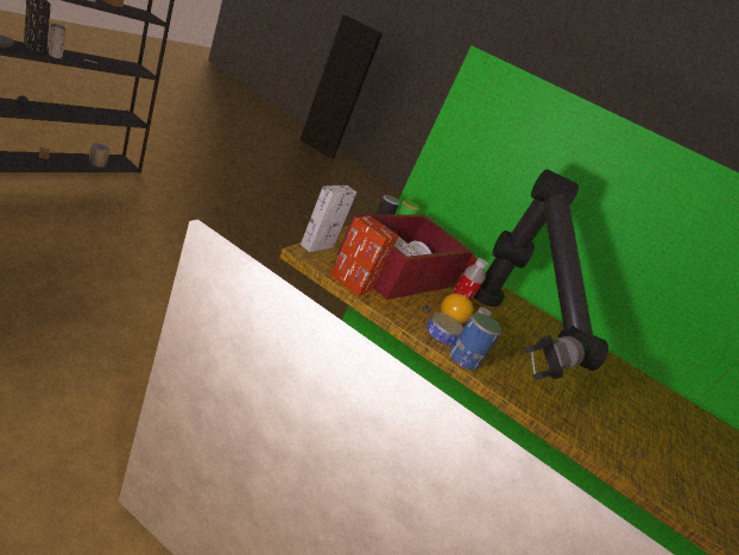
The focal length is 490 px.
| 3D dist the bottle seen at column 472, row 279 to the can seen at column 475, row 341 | 0.3 m |
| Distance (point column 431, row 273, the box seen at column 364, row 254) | 0.2 m |
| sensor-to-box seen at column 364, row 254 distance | 1.1 m |
